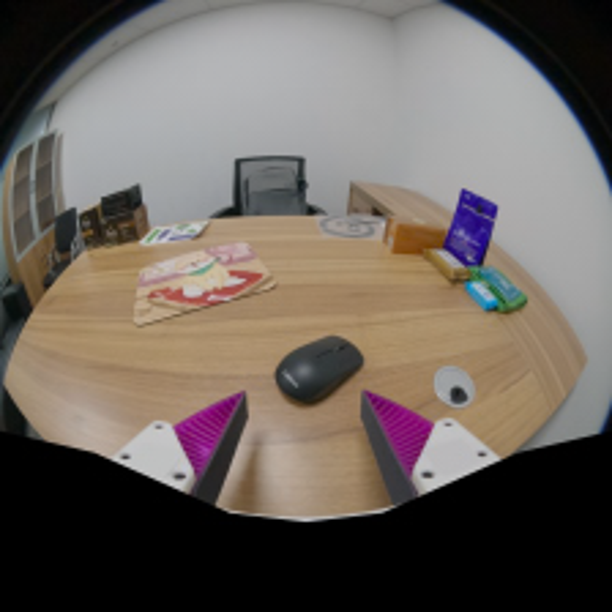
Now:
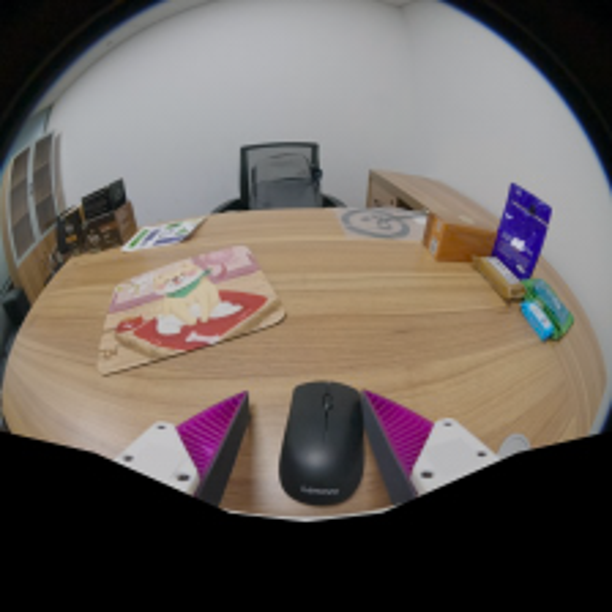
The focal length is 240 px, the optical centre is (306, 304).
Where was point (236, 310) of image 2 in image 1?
[241, 281]
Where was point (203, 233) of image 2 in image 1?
[210, 233]
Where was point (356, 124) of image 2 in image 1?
[340, 138]
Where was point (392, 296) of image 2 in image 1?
[351, 274]
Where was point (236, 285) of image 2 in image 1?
[240, 267]
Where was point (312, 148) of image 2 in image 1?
[299, 162]
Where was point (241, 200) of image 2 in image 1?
[235, 208]
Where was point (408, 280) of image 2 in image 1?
[366, 265]
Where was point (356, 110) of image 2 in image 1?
[341, 125]
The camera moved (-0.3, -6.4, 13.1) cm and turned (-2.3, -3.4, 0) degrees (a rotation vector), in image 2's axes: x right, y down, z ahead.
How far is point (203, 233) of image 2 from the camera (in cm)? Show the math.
In image 1: (210, 233)
Lens distortion: too large to triangulate
Depth by eye ≈ 46.8 cm
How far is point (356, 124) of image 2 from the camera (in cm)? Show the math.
In image 1: (340, 138)
Lens distortion: too large to triangulate
Depth by eye ≈ 124.6 cm
